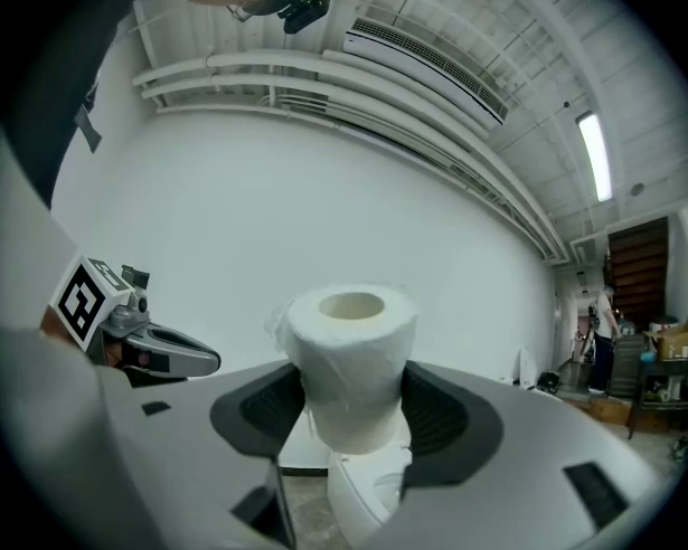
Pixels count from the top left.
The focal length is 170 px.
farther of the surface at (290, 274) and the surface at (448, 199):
The surface at (448, 199).
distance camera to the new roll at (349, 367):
7.7 centimetres.
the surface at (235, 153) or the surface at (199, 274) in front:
The surface at (199, 274).
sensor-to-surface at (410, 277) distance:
110.7 centimetres.
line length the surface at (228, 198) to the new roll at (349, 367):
121.8 centimetres.
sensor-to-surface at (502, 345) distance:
128.1 centimetres.
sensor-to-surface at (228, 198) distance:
90.0 centimetres.
